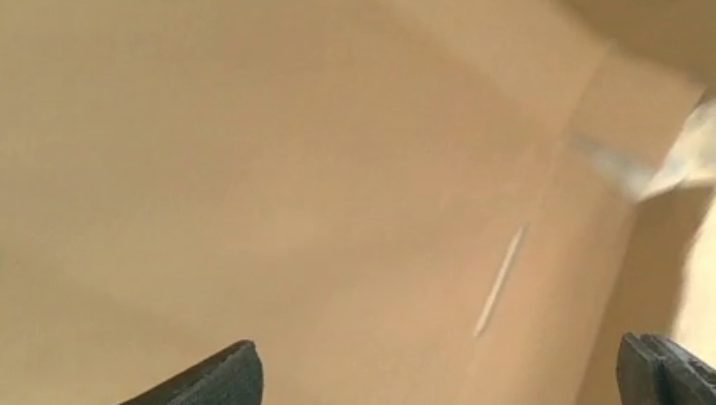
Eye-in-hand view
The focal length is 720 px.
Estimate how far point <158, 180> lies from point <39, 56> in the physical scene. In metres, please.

0.060 metres.

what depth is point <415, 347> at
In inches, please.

12.8 inches.

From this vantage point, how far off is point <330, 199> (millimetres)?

324 millimetres.

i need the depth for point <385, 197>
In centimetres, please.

33.5 centimetres.

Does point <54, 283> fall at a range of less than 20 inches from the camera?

Yes.

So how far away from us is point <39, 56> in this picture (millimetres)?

291 millimetres.

